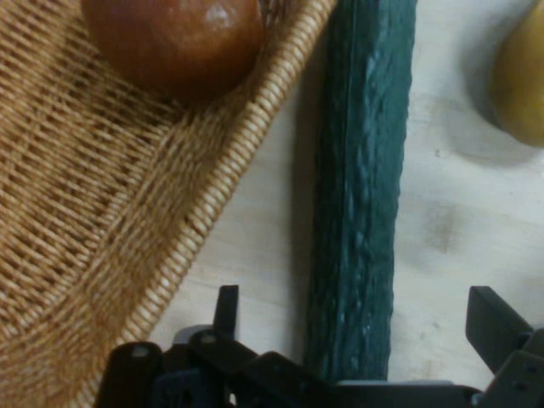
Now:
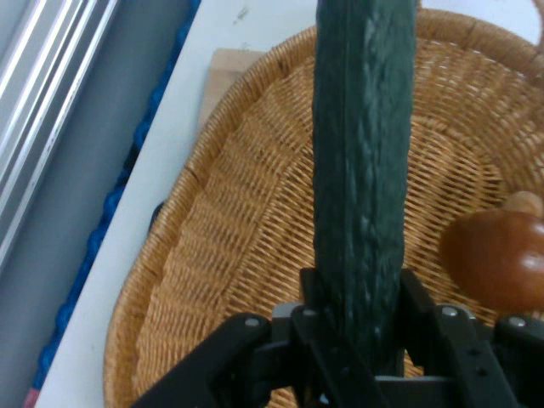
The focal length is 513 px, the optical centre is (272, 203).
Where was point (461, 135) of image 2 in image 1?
out of view
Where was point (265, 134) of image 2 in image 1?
out of view
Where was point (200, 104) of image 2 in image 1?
out of view
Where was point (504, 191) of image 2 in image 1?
out of view
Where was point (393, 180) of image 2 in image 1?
moved
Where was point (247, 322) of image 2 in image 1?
on the gripper
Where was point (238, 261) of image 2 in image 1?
out of view
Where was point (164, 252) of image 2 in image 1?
out of view
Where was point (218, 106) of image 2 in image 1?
out of view
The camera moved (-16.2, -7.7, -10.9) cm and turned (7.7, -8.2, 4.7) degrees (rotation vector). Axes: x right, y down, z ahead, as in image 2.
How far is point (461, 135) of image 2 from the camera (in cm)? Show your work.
Same point in image 1: out of view, so can't triangulate
Depth by eye ≈ 37.3 cm
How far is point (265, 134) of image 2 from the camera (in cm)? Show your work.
Same point in image 1: out of view, so can't triangulate
Depth by eye ≈ 38.2 cm
